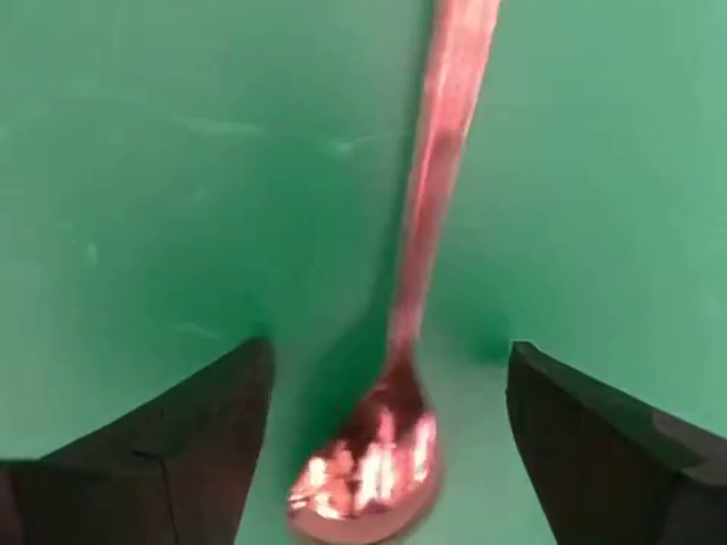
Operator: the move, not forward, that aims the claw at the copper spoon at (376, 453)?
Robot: left by 0.2 centimeters, then down by 2.3 centimeters
